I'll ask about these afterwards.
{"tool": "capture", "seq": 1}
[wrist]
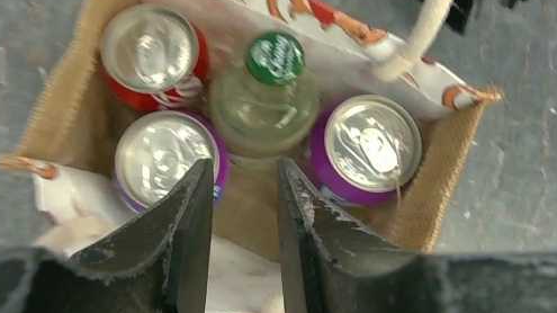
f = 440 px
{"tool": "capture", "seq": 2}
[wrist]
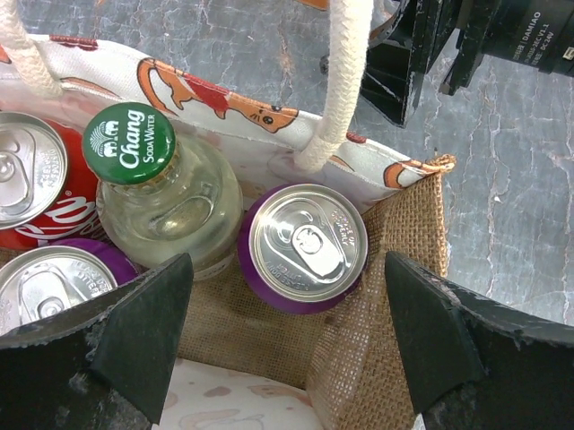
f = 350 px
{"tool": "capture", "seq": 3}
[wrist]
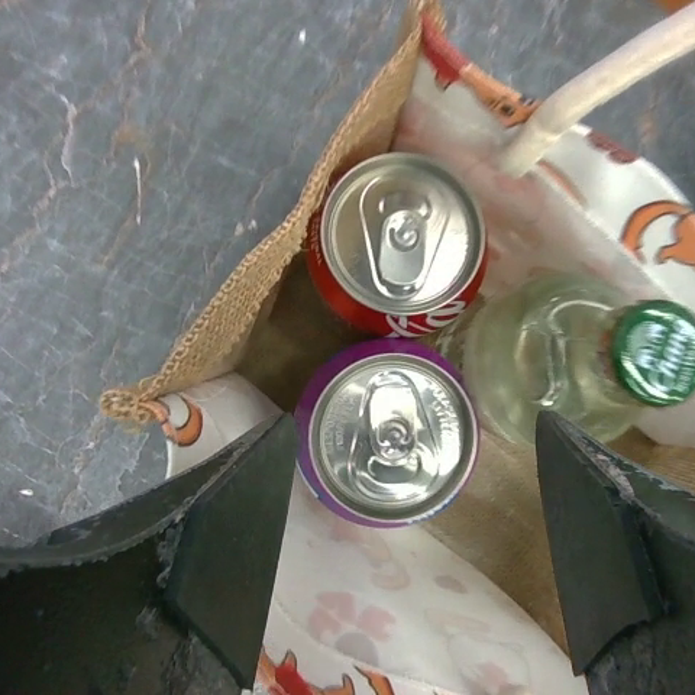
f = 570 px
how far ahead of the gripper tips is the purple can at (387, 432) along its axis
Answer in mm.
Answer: 13 mm from the fingertips.
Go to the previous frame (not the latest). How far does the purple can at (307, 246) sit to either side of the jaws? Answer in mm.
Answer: Estimate: 9 mm right.
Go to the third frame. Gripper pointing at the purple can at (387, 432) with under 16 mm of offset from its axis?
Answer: no
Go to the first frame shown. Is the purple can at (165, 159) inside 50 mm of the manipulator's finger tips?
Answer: no
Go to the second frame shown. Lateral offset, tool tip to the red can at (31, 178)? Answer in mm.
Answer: Looks like 110 mm left.
